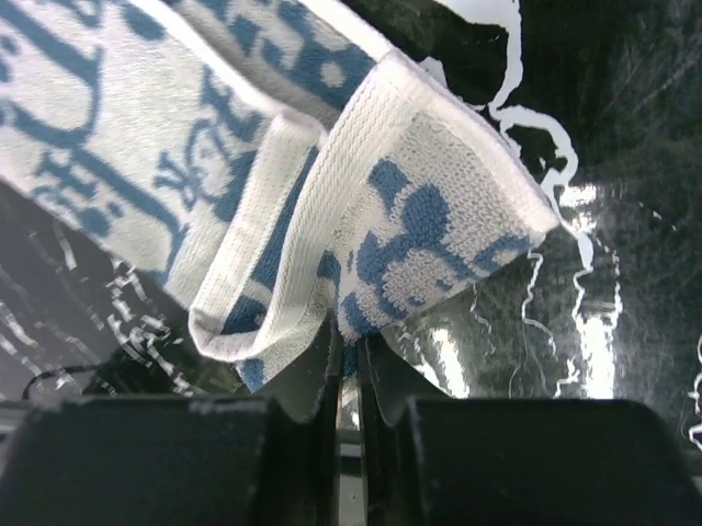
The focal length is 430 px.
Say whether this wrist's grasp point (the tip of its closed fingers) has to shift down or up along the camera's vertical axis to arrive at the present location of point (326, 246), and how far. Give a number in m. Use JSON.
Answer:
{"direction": "up", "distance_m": 0.026}

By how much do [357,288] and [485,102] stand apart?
0.207ft

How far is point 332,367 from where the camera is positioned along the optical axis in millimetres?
96

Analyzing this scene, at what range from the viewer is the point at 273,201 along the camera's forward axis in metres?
0.145

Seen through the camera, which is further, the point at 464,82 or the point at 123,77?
the point at 123,77

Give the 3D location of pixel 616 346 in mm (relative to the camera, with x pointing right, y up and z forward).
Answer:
(91, -27, 147)

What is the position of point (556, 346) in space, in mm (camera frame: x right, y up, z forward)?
(73, -29, 156)

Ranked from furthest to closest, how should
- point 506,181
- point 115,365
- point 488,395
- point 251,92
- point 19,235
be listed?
point 115,365, point 19,235, point 488,395, point 251,92, point 506,181

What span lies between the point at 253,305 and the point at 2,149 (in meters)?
0.125

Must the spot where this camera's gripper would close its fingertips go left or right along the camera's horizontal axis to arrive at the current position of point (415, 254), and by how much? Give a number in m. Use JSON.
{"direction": "right", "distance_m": 0.018}

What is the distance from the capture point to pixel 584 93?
0.109m

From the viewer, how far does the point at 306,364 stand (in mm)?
97

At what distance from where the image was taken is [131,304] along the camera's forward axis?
0.231m

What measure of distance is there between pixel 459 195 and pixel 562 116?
1.53 inches

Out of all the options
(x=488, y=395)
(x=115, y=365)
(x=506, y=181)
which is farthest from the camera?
(x=115, y=365)

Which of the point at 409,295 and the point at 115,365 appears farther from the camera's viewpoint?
the point at 115,365

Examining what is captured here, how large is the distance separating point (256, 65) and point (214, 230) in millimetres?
62

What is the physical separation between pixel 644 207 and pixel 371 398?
0.319 ft

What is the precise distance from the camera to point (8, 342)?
314 mm

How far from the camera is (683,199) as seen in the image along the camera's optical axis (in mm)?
115

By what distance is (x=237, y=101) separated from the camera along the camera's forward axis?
0.445 feet

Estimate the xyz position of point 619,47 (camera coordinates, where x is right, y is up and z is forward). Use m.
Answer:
(0.063, 0.053, 0.102)

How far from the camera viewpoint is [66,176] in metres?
0.175

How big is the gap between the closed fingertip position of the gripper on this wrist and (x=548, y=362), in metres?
0.077

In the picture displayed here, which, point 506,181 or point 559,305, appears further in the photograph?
point 559,305

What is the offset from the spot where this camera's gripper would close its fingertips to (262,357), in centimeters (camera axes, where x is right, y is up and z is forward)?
(-3.5, -1.6, 1.9)

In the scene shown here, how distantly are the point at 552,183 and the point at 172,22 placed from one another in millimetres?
124
